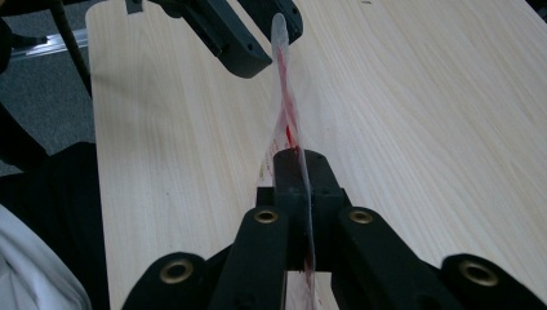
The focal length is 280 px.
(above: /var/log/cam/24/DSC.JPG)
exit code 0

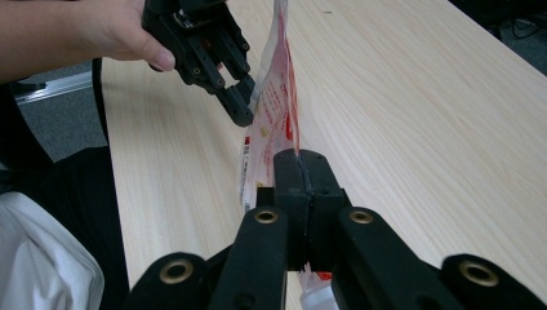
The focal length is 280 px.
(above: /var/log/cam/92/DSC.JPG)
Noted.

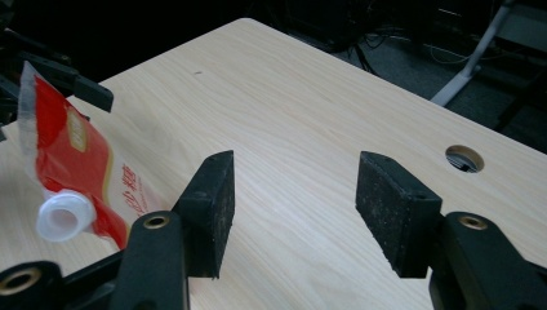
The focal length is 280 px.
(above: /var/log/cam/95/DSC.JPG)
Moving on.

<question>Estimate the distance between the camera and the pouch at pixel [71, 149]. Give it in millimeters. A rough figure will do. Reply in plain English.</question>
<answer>Around 177 mm.</answer>
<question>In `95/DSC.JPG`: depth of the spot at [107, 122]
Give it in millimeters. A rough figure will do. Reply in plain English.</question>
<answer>The camera is 442 mm from the spot at [107, 122].</answer>
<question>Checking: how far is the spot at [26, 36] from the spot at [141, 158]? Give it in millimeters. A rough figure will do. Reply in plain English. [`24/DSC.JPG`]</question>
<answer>The distance is about 1207 mm.</answer>
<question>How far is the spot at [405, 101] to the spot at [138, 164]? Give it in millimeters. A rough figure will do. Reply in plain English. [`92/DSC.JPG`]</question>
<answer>I get 351 mm.</answer>
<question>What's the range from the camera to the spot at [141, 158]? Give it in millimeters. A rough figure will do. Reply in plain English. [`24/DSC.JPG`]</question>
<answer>300 mm, roughly.</answer>
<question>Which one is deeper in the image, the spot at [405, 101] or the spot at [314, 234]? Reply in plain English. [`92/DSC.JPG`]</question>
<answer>Farther: the spot at [405, 101]</answer>
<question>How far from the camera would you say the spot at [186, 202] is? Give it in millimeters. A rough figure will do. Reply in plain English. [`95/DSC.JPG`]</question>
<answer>That's 69 mm.</answer>
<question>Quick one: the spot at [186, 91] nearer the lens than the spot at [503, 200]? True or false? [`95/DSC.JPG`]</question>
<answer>false</answer>
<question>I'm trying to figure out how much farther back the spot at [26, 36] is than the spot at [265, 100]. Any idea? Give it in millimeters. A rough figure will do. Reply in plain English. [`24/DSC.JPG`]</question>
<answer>Approximately 745 mm.</answer>
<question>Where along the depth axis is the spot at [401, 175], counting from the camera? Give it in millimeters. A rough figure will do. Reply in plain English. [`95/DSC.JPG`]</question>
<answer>83 mm from the camera.</answer>
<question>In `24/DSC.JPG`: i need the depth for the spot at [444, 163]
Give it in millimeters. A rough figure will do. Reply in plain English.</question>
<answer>It's 300 mm away.</answer>
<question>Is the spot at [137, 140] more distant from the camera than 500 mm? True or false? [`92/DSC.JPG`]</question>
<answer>false</answer>
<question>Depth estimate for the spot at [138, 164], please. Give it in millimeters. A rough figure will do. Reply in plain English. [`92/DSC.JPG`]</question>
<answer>329 mm.</answer>
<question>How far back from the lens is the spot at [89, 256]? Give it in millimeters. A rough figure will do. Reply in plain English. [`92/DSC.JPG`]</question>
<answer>Depth: 329 mm.</answer>
